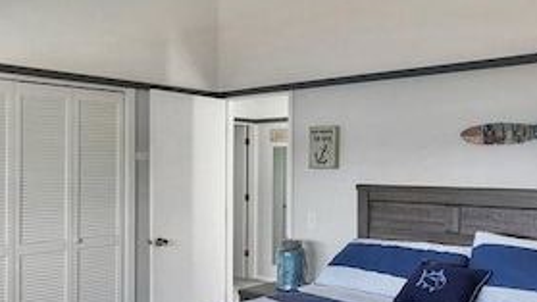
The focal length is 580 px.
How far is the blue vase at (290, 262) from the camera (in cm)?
410.5
